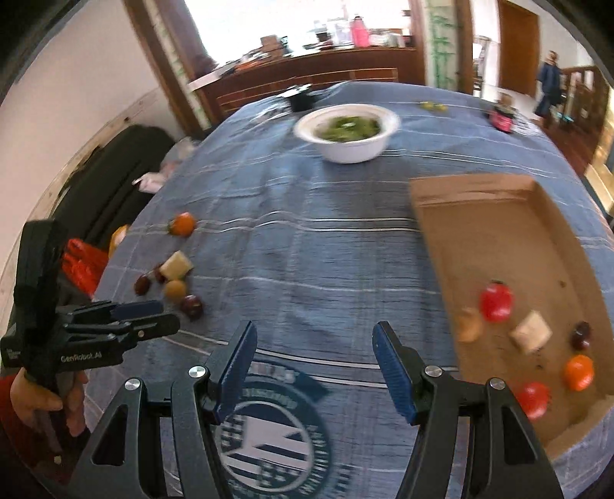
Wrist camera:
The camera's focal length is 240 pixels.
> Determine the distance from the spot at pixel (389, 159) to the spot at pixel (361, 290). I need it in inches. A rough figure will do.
~9 in
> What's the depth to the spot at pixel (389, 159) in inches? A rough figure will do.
I'd estimate 12 in.
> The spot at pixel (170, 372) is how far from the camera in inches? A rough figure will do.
Roughly 8 in from the viewpoint.
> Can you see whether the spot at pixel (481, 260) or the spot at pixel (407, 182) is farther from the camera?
That would be the spot at pixel (407, 182).
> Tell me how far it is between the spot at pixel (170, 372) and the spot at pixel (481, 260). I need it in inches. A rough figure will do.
My estimate is 14 in.
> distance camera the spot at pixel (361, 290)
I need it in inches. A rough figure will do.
About 8 in from the camera.
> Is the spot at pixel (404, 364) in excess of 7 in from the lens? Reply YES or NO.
NO
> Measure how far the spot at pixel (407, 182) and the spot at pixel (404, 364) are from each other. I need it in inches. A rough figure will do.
Looks like 10 in.
